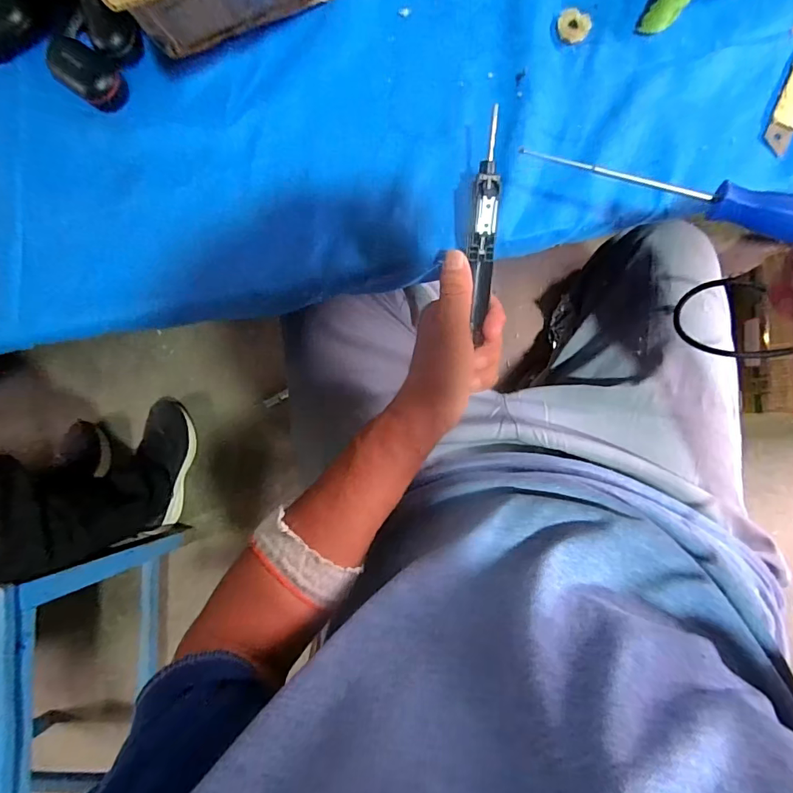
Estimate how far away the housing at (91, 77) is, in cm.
38.4
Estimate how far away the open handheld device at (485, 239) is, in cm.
31.7
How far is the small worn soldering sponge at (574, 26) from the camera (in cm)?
34.8
